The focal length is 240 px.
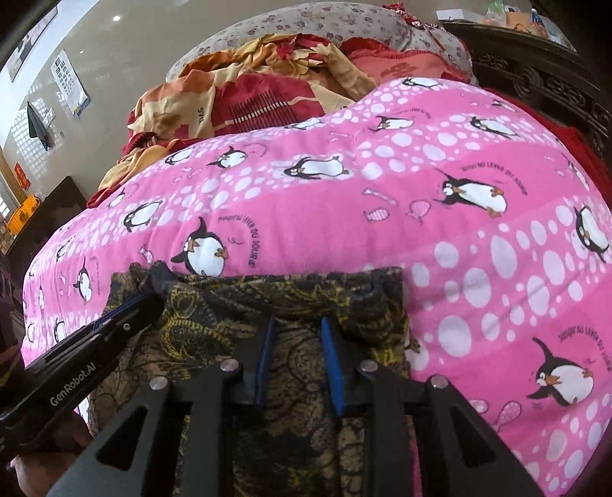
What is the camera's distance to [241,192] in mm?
184

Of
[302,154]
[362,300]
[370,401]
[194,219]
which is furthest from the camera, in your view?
[302,154]

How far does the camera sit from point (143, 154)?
0.309m

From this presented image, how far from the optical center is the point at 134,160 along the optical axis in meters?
0.354

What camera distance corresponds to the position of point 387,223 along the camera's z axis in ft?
0.400

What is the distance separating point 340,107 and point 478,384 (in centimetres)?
57.3

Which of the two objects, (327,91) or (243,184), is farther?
(327,91)

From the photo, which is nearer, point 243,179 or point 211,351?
point 211,351

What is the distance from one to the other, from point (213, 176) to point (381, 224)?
0.185 metres

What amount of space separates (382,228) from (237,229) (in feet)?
0.301

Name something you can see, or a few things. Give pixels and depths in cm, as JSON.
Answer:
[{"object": "pink blanket", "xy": [382, 229], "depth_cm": 12.1}]

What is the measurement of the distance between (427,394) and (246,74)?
26.10 inches

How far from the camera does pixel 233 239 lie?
14.7 cm

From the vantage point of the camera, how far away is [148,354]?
124 mm

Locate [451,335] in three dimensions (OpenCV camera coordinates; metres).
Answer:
(0.080, 0.038, 0.097)

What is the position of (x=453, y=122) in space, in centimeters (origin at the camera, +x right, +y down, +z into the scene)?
(15.3, -13.4, 15.8)

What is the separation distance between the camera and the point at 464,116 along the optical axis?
15.6cm

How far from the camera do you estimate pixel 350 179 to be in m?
0.156
